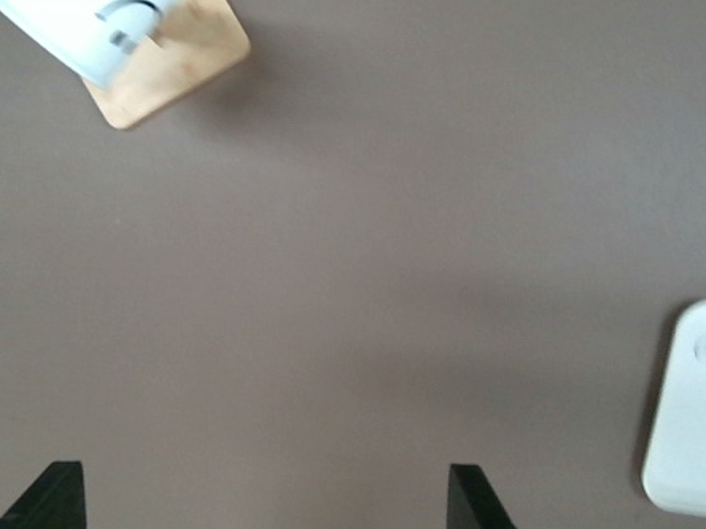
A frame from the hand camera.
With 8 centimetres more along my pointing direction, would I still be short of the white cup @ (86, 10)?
yes
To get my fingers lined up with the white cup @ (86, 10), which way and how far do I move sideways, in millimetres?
108 to the left
